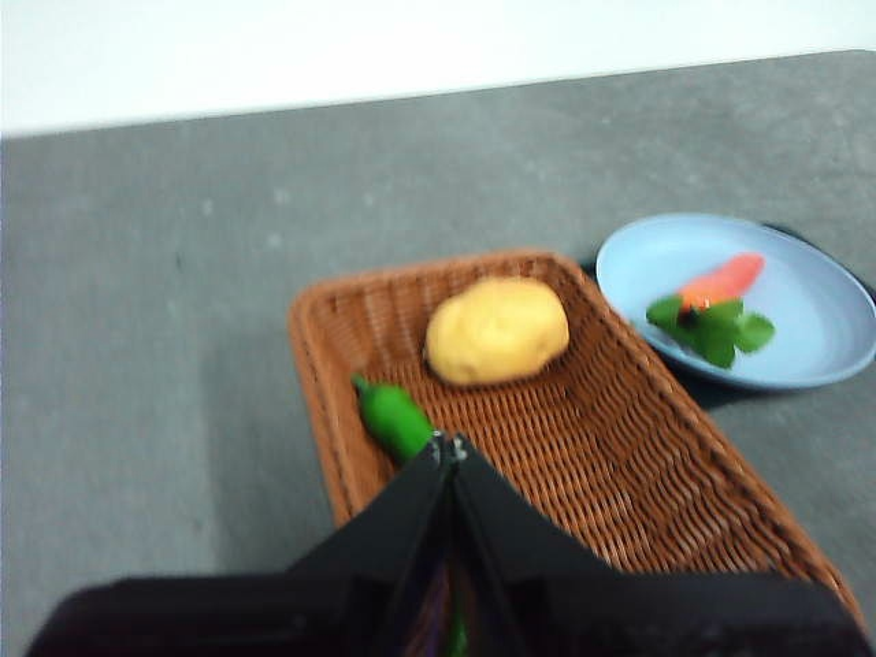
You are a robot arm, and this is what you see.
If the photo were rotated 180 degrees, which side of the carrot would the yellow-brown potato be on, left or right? Right.
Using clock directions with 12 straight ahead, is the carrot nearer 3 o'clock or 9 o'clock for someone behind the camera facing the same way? 3 o'clock.
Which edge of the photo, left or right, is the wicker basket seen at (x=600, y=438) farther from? Left.
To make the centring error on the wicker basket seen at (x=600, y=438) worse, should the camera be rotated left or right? Left.
